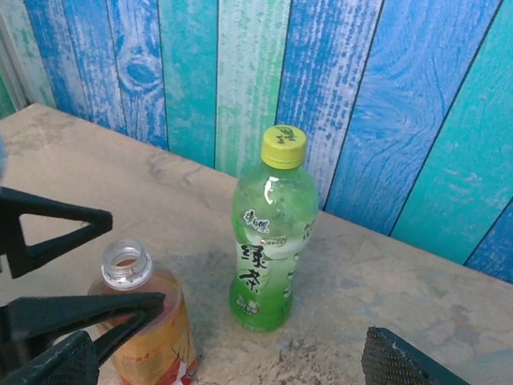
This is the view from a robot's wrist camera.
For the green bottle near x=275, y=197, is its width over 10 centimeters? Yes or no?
no
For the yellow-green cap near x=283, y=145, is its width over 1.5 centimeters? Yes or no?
yes
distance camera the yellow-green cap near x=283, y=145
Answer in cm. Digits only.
24.2
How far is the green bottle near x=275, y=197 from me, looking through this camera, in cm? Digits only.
26.1
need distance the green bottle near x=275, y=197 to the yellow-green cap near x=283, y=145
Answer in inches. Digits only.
1.5
